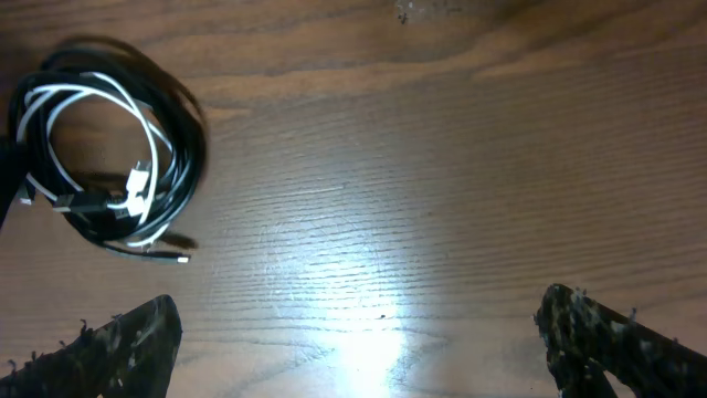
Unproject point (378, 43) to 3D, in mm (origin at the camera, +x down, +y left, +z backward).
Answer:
(-91, -17, -211)

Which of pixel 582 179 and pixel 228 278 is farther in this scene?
pixel 228 278

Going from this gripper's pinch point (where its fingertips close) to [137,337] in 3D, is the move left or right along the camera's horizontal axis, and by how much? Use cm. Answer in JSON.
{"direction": "left", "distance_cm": 4.3}

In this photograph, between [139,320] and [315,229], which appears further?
[315,229]

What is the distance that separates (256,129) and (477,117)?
139 millimetres

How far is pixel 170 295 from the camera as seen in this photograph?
0.274m

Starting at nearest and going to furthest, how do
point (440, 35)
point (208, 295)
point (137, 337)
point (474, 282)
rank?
point (137, 337)
point (440, 35)
point (474, 282)
point (208, 295)

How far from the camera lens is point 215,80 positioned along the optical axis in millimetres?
226

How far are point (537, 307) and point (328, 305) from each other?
0.146 metres

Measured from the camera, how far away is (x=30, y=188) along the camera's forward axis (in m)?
0.249

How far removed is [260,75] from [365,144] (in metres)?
0.078

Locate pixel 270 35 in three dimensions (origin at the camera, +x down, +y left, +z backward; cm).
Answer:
(-9.7, 4.8, -21.6)

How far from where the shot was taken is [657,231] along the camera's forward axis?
224mm

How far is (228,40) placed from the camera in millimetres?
219

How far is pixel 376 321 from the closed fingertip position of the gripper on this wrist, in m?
0.177

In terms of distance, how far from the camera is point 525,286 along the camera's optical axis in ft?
0.799

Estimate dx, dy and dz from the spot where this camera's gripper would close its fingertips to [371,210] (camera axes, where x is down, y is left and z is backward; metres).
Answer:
(-0.026, -0.015, -0.145)

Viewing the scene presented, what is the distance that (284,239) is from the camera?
252mm

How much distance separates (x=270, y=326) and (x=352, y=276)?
0.256ft

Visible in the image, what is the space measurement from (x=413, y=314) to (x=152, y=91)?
231mm

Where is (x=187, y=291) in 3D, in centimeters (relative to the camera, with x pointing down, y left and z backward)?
(7.2, 12.4, -27.2)

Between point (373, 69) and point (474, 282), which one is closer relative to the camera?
point (373, 69)

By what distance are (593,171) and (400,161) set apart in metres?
0.118

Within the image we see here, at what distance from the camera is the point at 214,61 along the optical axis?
0.732 feet

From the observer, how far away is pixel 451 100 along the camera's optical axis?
8.49 inches

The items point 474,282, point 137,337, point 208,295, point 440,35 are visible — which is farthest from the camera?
point 208,295

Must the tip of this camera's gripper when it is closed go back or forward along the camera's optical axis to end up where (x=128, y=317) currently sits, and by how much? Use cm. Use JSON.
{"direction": "back", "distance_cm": 2.1}
